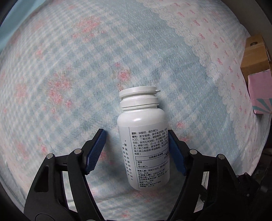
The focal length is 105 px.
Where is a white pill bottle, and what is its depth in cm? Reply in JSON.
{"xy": [143, 136], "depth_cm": 8.3}
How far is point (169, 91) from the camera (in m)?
0.13
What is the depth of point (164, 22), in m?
0.13
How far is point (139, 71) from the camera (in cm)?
12.6
